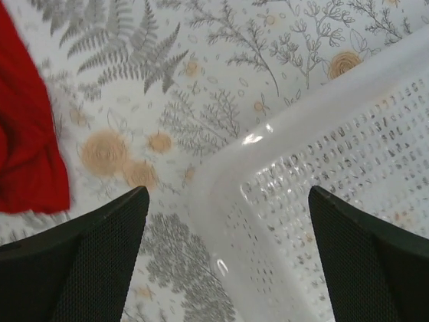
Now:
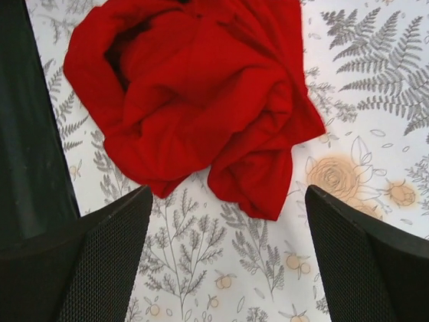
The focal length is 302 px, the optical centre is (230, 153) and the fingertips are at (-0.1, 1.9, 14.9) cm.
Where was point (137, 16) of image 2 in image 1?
out of view
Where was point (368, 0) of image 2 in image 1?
out of view
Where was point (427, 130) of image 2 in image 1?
[160, 82]
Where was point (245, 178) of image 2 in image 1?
[18, 190]
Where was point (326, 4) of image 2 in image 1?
out of view
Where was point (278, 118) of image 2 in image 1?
out of view
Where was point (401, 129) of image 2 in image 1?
[141, 89]
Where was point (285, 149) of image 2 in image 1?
[40, 152]
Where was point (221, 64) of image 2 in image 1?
out of view
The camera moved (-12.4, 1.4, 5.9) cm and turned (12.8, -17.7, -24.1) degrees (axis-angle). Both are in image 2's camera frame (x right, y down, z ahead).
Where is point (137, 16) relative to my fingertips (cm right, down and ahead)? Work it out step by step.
Match in image 1: out of view, so can't triangulate
Depth ≈ 24.0 cm
Right of the camera ≈ -7.5 cm
Down from the camera ≈ -11.0 cm
Offset = (right, down, depth) - fingertips = (-7.5, -11.0, 24.0) - (-0.1, 1.9, 14.9) = (-7.4, -12.9, 9.1) cm
Between the fingers? no
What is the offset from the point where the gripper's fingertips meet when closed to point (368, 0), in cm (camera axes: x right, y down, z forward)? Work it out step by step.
Match in image 1: out of view, so can't triangulate
Depth ≈ 28.6 cm
Right of the camera ≈ 13.3 cm
Down from the camera ≈ -14.7 cm
Offset = (right, down, depth) - fingertips = (13.3, -14.7, 28.6) - (-0.1, 1.9, 14.9) = (13.4, -16.6, 13.7) cm
Between the fingers? no
